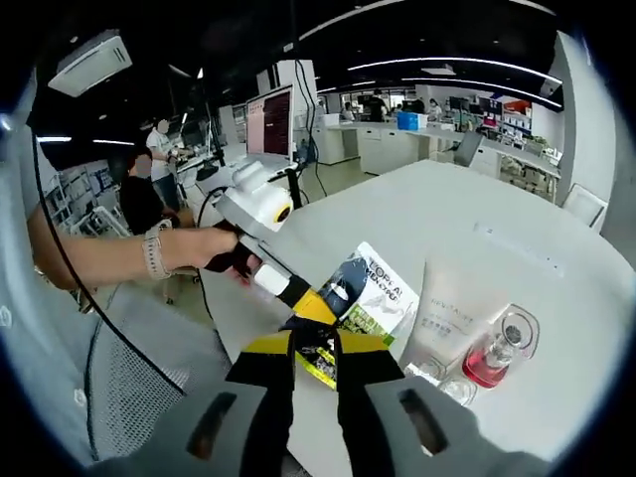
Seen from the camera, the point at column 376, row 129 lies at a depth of 100.8in.
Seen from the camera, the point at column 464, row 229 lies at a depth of 16.6in.
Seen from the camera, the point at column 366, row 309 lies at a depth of 8.8in.
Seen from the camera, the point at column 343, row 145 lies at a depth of 141.5in.
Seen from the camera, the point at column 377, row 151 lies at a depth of 107.7in.
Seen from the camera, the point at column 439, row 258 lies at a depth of 14.1in.
